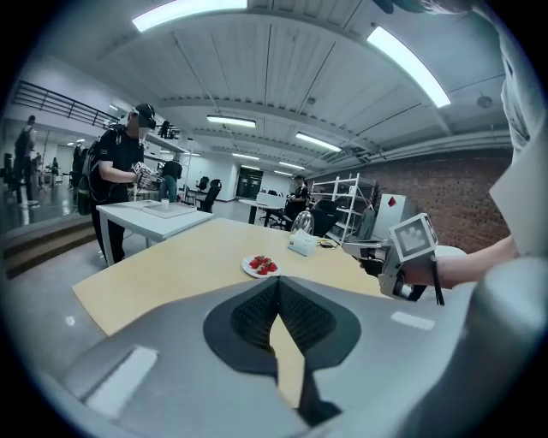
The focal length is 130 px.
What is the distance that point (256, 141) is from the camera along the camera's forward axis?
4.006 metres

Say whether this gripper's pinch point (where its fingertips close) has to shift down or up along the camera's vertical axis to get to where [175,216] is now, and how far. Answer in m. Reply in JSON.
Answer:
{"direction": "up", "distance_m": 0.045}

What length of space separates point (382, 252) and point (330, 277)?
13.08 inches

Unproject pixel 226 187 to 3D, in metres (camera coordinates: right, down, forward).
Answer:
(-1.985, -1.122, 4.924)

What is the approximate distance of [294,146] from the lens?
4158 mm

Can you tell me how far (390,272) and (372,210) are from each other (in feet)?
9.263

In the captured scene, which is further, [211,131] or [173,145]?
[211,131]

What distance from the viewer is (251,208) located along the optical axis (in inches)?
109.79

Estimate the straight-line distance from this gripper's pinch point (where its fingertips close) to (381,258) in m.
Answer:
0.218

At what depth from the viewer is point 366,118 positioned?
1.822m

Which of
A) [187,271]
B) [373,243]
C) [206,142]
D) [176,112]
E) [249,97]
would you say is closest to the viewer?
[373,243]

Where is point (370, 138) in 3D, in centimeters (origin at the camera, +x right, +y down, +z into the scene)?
(224.8, -185.4, 239.7)

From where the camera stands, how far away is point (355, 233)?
9.946 feet

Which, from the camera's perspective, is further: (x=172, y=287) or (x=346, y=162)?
(x=346, y=162)

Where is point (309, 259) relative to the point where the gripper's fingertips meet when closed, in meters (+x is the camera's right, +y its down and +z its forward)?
(0.159, 0.166, 0.502)

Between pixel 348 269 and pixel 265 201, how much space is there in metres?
2.367

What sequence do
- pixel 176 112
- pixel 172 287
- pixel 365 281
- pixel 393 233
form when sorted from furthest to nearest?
pixel 176 112 → pixel 365 281 → pixel 172 287 → pixel 393 233

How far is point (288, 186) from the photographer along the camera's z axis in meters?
5.198

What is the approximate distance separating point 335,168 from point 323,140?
7.378ft

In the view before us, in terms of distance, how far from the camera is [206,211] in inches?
83.70

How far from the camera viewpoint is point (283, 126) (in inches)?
117.09

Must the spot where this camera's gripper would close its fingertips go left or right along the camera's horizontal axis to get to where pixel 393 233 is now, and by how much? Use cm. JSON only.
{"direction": "right", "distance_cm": 19.5}

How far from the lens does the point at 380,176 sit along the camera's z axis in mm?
2707

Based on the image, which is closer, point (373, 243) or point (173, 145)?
point (373, 243)

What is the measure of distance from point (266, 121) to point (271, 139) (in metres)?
1.093

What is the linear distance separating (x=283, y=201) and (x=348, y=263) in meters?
2.205

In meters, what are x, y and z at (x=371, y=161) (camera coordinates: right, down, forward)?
(2.524, -1.448, 2.823)
